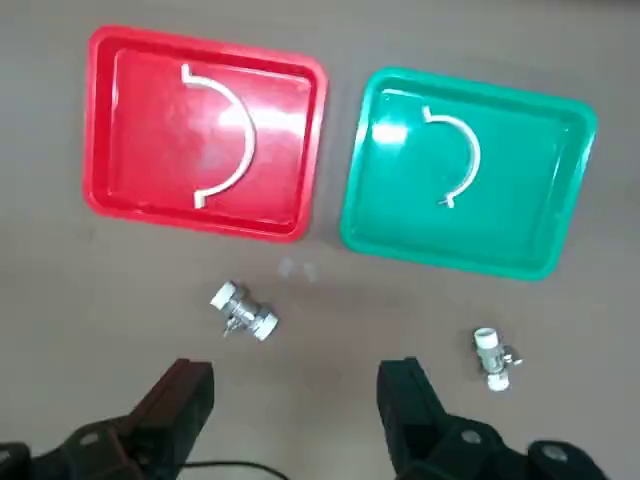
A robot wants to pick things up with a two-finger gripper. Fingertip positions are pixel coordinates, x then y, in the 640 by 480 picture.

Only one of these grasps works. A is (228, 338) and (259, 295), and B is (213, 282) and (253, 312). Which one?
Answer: A

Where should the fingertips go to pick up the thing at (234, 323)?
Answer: [[220, 330], [258, 295]]

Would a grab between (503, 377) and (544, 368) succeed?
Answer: No

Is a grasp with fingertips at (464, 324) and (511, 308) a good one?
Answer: No

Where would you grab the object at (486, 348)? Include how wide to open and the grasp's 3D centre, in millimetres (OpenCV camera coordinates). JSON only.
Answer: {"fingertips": [[472, 362], [523, 348]], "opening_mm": 86, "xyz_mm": [286, 182, 629]}

